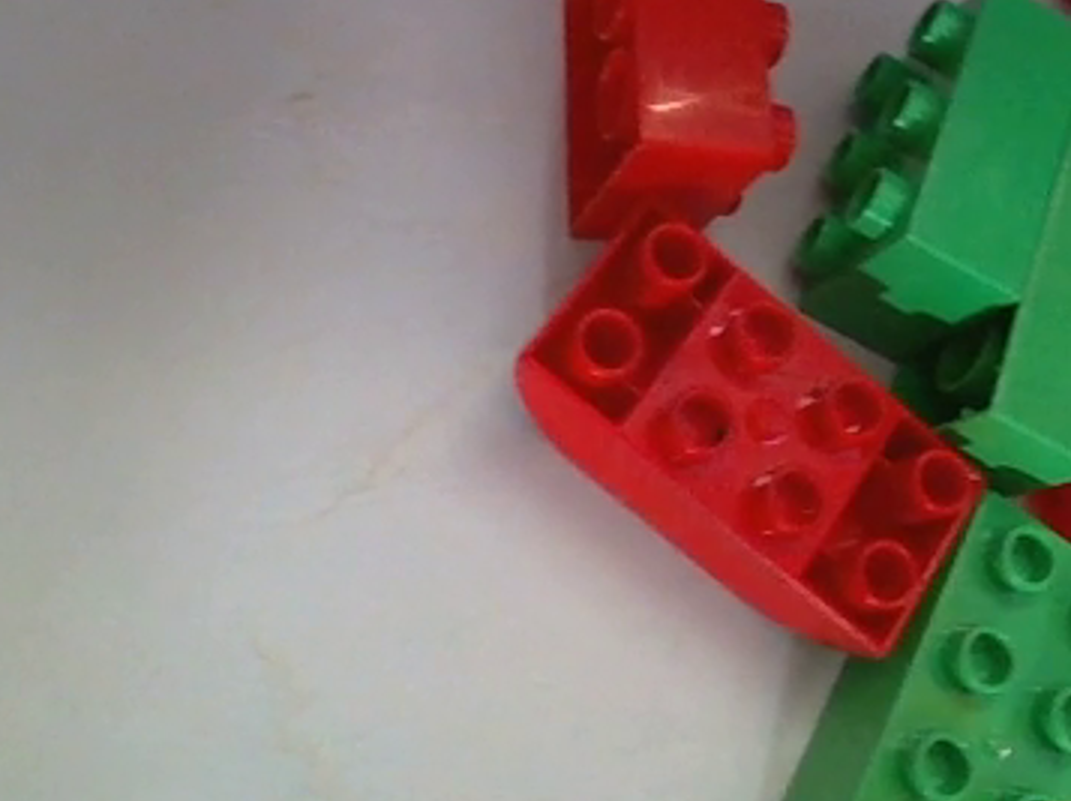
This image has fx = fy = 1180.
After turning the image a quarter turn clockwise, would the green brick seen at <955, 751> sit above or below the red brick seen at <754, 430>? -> below
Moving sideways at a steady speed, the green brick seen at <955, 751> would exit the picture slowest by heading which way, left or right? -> left
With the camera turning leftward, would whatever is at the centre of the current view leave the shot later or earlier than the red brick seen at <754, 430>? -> later
